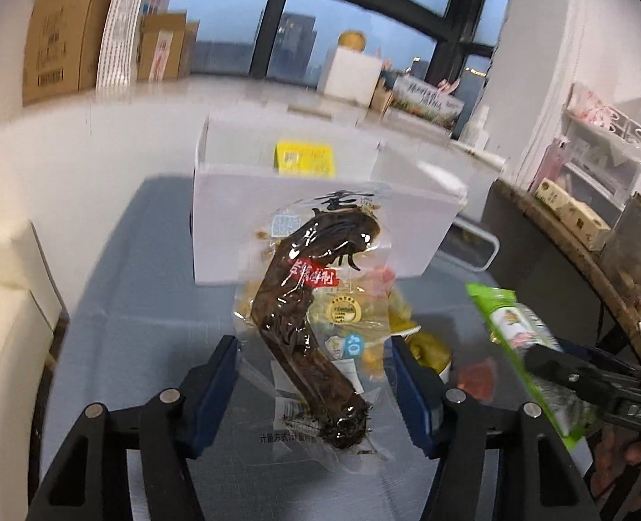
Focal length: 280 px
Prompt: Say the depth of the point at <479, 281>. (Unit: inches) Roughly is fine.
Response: 16 inches

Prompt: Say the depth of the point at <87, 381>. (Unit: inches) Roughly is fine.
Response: 6 inches

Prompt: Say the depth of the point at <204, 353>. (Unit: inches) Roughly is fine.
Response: 8 inches

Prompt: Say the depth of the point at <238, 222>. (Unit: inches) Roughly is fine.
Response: 9 inches

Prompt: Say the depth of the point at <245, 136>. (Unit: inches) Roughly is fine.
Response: 14 inches

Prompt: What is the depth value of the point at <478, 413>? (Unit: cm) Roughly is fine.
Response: 6 centimeters

